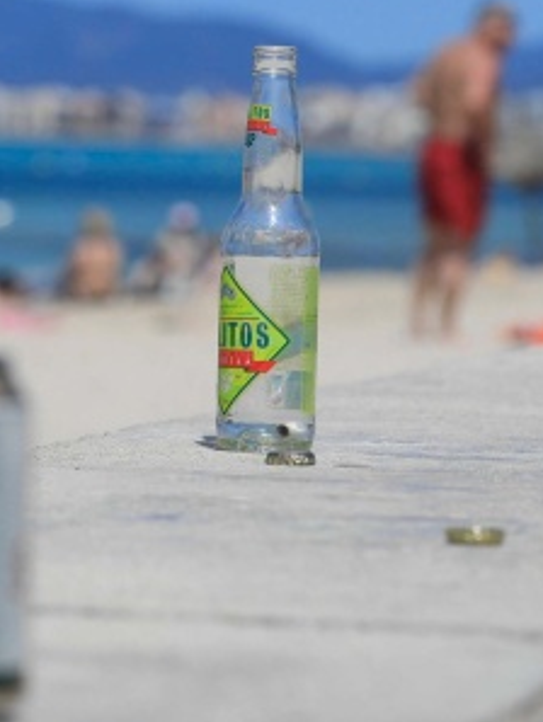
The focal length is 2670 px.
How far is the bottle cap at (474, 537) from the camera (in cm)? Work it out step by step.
Edges: (445, 536), (504, 536)
Physical size ≈ 6.4 cm
Size in pixels = 504 - 445 = 59 px
Distance = focal length * physical size / size in pixels = 2670 * 6.4 / 59 = 289.6 cm
